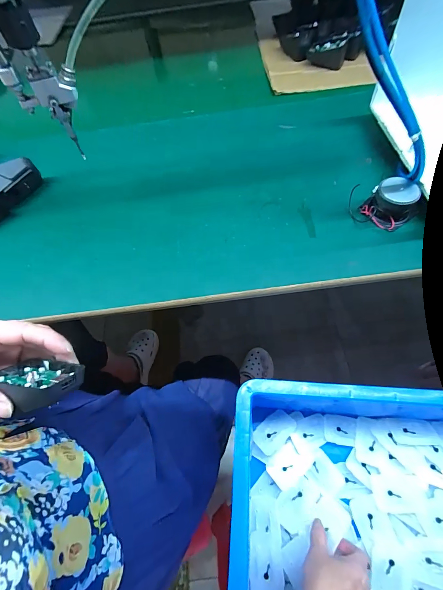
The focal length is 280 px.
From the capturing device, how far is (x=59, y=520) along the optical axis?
0.25 meters

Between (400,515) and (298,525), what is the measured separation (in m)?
0.14

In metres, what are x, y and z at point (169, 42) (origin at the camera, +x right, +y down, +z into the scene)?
(-0.234, -1.134, 1.242)

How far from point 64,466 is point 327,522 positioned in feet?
1.18

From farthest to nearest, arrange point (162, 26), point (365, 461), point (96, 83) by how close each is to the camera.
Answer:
point (96, 83) > point (162, 26) > point (365, 461)

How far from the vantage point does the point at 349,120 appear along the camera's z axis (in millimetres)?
426

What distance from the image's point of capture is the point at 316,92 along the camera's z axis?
477 millimetres

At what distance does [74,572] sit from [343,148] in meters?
0.57

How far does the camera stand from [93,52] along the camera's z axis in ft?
4.30

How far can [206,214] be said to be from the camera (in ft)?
1.20

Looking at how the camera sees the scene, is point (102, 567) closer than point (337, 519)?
Yes

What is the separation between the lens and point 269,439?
441mm

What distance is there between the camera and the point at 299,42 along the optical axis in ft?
1.67

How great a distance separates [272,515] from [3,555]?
34.9 centimetres

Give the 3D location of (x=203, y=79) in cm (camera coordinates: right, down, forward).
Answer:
(-8.2, -97.7, 125.5)

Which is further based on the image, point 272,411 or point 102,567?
point 272,411

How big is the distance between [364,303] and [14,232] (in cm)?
106.3

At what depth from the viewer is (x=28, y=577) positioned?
0.17 meters

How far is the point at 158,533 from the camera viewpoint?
337 mm

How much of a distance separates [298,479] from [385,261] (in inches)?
13.65

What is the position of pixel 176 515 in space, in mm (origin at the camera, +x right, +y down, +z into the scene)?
(-58, 285, 359)

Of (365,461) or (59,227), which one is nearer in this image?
(59,227)

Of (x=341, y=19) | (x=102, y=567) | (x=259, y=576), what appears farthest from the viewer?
(x=341, y=19)
